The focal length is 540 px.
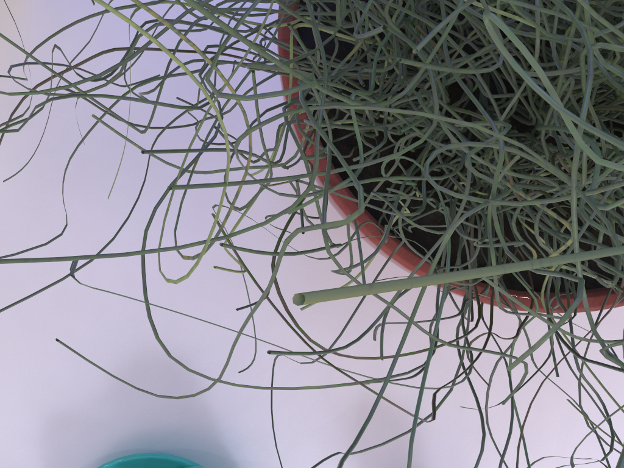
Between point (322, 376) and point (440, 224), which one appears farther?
point (322, 376)

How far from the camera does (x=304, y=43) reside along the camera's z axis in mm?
234

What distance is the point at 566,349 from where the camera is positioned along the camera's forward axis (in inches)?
13.0

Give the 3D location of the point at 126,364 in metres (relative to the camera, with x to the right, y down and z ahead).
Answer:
(-0.11, 0.08, 0.33)

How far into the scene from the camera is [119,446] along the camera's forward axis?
33 centimetres

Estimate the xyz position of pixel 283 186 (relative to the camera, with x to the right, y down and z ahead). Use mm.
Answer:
(-17, -29, 331)

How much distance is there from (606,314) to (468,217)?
0.07 metres

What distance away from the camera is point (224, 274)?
13.1 inches

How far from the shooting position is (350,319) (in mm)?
211

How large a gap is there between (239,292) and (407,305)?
4.1 inches

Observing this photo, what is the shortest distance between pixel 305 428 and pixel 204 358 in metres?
0.08

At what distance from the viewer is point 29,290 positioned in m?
0.33

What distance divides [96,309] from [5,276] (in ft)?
0.19

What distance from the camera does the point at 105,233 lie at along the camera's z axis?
1.09 ft

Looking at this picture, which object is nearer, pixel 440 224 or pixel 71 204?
pixel 440 224

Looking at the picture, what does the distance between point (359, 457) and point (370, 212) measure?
176 mm

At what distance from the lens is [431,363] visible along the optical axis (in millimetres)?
332

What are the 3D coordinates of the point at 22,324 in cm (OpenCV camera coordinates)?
(-18, 6, 33)

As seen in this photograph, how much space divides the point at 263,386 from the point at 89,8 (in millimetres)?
256

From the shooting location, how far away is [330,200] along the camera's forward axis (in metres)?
0.23

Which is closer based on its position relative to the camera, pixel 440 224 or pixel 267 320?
pixel 440 224
